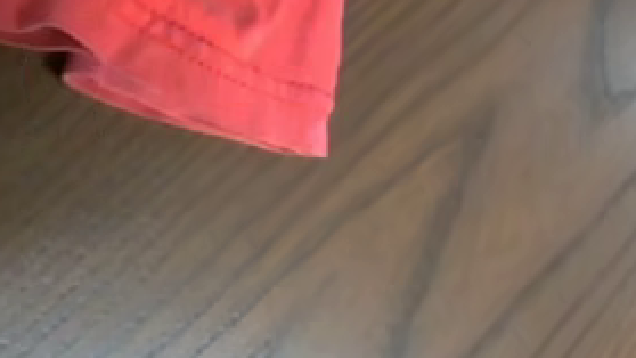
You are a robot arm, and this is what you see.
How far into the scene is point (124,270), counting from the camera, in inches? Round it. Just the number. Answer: 8
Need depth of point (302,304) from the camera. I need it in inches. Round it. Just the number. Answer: 9
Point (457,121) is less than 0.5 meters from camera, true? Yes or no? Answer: yes
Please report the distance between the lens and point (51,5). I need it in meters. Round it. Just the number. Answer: 0.17
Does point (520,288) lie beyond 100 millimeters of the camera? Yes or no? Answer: yes
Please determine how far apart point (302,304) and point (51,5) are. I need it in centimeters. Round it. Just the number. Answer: 10
